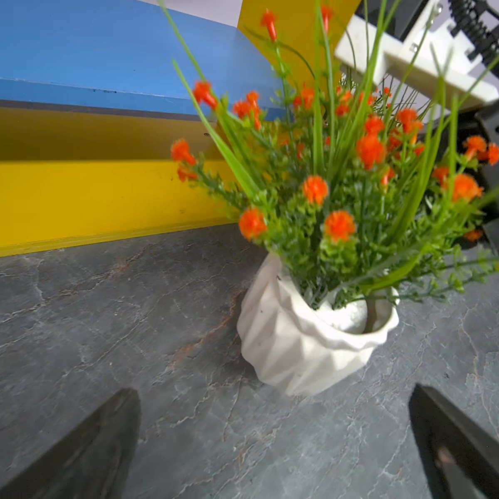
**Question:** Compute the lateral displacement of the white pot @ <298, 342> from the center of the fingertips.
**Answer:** 1.7 cm right

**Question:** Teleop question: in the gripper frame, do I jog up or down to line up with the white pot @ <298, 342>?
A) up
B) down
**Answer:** B

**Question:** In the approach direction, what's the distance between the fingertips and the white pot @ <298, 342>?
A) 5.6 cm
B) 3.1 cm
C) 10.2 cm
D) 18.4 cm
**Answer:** A

